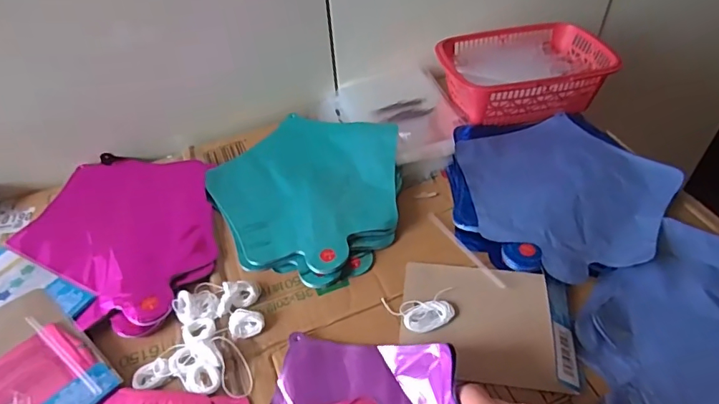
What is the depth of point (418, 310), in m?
0.444
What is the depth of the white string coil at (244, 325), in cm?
44.3
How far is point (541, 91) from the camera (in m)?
0.619
